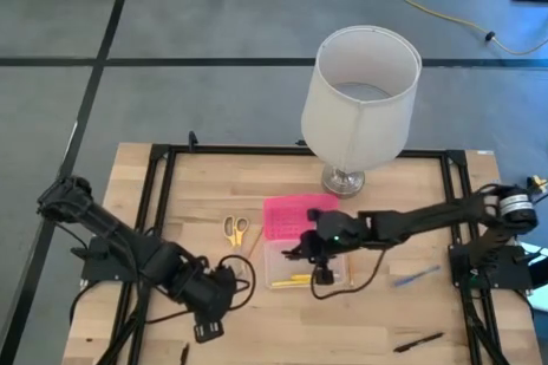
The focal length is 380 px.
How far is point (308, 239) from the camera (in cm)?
82.1
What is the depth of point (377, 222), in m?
0.79
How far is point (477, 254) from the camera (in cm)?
90.4
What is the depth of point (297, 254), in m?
0.93
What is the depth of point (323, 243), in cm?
83.8
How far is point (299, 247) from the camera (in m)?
0.93
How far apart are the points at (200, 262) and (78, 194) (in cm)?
27.2
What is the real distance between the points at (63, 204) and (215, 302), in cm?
30.4
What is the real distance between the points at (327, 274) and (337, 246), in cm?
7.4
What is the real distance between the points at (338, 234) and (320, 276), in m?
0.14
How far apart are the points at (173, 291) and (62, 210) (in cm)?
22.9
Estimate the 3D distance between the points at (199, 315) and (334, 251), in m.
0.32
